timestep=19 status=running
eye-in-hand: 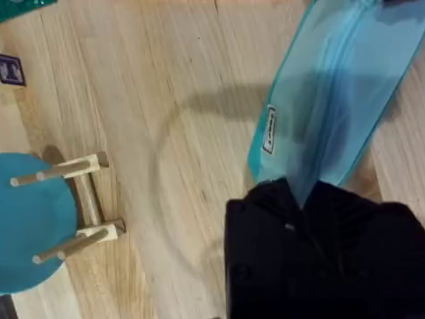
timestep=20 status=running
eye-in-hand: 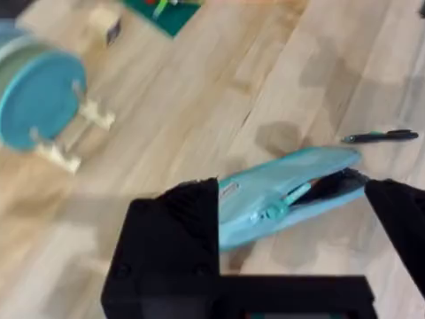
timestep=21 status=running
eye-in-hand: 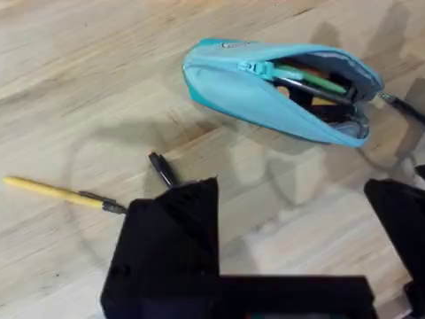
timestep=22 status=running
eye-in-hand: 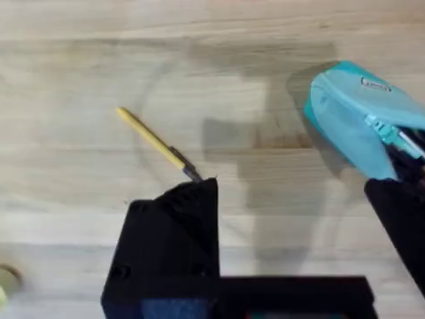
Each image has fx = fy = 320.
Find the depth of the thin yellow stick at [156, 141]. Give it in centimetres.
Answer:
Maybe 42.1 cm.
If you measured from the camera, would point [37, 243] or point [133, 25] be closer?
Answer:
Pretty sure it's point [133, 25].
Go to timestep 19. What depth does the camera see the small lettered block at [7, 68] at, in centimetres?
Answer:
About 31.5 cm.
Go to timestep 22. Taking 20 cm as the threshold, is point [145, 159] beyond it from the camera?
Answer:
yes
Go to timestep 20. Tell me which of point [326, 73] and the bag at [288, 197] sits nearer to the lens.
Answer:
Closer: the bag at [288, 197]
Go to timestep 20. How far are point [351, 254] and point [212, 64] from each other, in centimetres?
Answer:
I get 33.6 cm.
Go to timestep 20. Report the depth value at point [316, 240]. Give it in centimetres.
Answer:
Depth: 44.4 cm.
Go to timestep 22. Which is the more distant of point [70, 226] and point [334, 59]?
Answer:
It would be point [70, 226].
